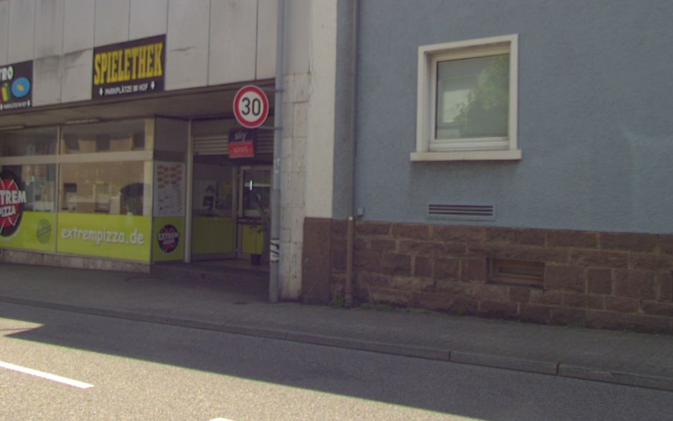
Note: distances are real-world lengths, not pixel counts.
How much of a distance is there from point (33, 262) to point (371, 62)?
10.8m

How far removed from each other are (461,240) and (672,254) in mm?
2287

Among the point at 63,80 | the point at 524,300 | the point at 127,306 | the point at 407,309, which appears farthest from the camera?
the point at 63,80

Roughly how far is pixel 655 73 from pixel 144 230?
387 inches

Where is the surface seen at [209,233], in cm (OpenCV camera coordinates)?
(-284, 51, 1607)

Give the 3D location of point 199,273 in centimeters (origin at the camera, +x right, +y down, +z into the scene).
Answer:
(-264, 118, 1382)

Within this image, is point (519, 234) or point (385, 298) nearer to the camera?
point (519, 234)

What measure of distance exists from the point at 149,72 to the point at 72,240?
17.5 ft

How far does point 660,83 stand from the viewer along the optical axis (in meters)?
8.30

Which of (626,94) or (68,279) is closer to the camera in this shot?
(626,94)

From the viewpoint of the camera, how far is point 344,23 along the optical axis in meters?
10.4

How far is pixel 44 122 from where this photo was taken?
15980mm

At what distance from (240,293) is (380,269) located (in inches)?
122

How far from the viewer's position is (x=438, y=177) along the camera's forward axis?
9608 mm

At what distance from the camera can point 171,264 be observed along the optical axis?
15002mm

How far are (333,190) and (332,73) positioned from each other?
1615 mm

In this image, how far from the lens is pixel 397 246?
9866 mm

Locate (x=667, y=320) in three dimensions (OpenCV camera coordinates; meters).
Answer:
(3.40, 1.11, 8.22)

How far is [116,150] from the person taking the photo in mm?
18395

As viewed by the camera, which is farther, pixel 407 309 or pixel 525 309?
pixel 407 309

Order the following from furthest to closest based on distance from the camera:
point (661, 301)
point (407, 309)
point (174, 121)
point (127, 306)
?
point (174, 121)
point (127, 306)
point (407, 309)
point (661, 301)

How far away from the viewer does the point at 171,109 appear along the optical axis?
13.8m

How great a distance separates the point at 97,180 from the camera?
17893 millimetres
